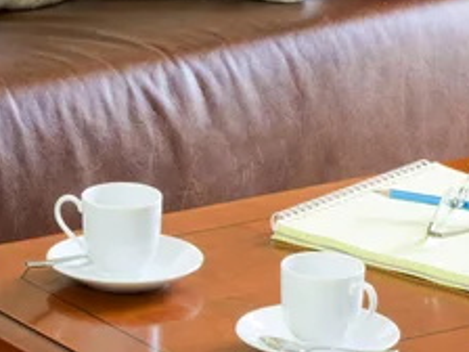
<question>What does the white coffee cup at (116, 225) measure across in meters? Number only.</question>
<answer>0.06</answer>
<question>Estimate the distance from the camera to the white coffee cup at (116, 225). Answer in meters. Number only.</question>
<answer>2.27</answer>
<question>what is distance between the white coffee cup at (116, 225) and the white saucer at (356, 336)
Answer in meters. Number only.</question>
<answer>0.20</answer>
